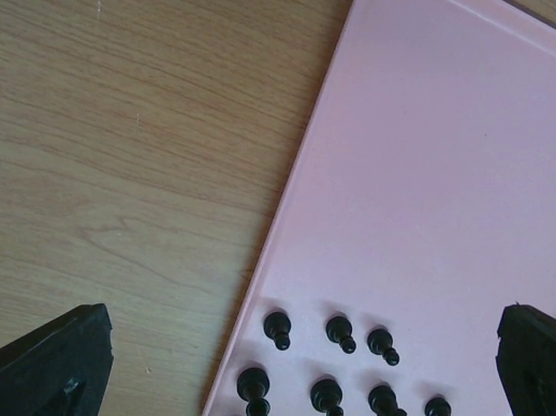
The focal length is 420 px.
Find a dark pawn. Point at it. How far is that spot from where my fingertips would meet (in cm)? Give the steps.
Where the fingertips would meet: at (304, 331), depth: about 9.5 cm
Dark pawn: at (381, 341), depth: about 25.2 cm
Forward = object depth - fingertip depth = 25.2 - 9.5 = 15.7 cm
Right of the fingertips: about 4.7 cm
Down from the fingertips: about 6.3 cm
Total distance = sqrt(forward^2 + right^2 + down^2) = sqrt(15.7^2 + 4.7^2 + 6.3^2) = 17.6 cm
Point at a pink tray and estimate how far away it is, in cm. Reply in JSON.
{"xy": [471, 164], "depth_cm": 25.3}
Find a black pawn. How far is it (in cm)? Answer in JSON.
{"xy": [276, 325], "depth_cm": 23.3}
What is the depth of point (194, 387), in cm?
23.9
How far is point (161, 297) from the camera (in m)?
0.226
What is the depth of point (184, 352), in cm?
23.4
